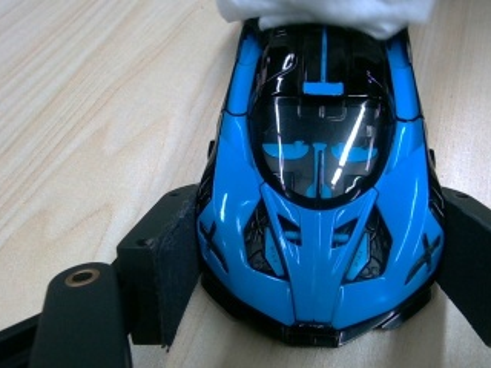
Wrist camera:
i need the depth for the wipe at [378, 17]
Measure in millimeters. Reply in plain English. In this image, the depth of the wipe at [378, 17] is roughly 95 mm.
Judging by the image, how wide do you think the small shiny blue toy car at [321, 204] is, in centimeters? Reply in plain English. Width-wise, the small shiny blue toy car at [321, 204] comes in at 6.0 cm.
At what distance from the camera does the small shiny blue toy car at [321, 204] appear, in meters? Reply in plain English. In this image, the depth of the small shiny blue toy car at [321, 204] is roughly 0.080 m.
